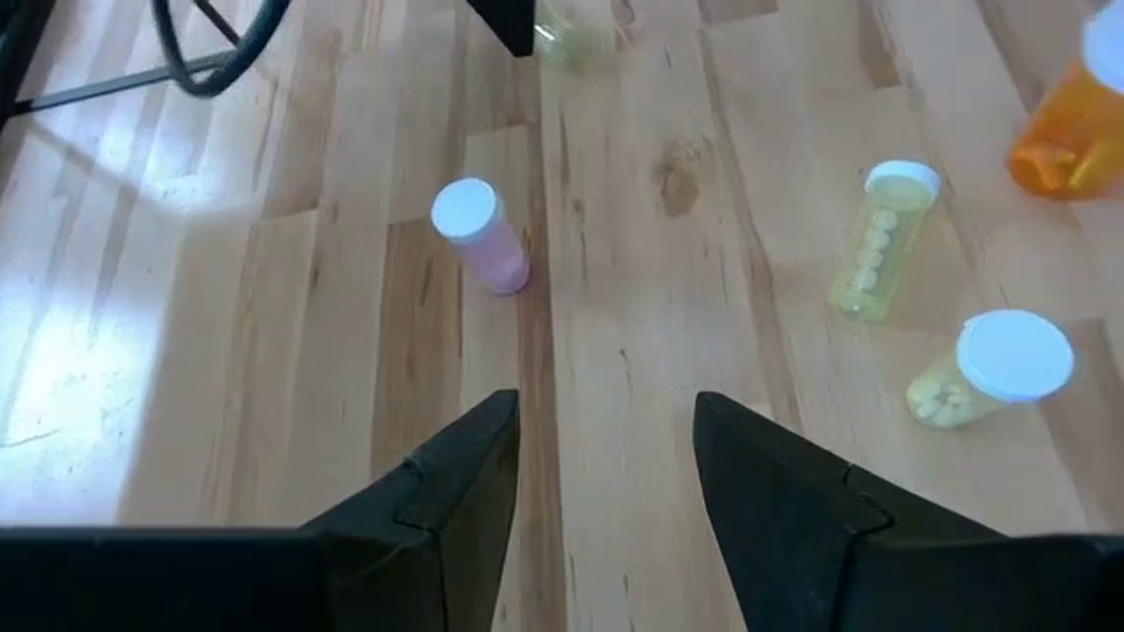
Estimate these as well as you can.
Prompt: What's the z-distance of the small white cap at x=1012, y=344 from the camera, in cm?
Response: About 15.9 centimeters

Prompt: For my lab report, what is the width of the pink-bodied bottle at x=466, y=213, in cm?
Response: About 2.4 centimeters

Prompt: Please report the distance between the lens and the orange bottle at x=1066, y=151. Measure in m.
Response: About 0.217 meters

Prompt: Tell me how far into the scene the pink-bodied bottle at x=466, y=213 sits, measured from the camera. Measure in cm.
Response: About 21.8 centimeters

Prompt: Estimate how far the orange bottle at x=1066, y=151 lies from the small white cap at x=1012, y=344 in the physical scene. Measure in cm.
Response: About 11.4 centimeters

